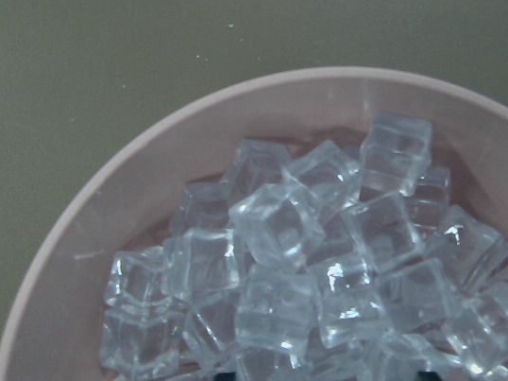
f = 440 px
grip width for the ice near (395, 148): 2.5 cm
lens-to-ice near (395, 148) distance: 15.4 cm
